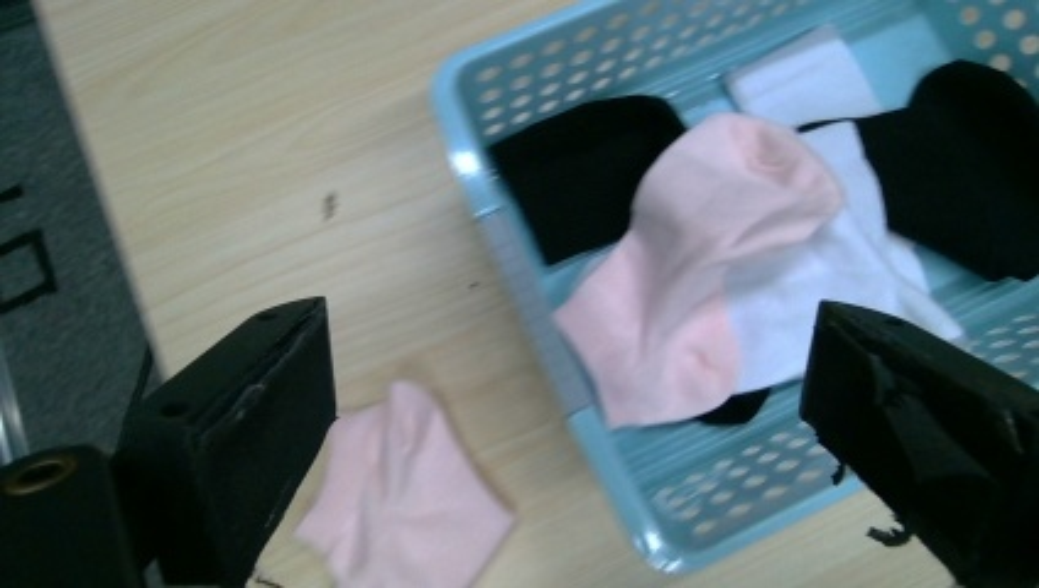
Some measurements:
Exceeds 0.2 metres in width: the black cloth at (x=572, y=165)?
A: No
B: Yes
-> A
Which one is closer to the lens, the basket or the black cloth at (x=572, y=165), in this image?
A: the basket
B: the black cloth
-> A
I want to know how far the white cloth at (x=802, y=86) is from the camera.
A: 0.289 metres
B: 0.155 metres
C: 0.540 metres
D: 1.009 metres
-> A
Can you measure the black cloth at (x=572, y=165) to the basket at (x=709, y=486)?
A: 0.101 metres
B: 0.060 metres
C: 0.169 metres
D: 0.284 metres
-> C
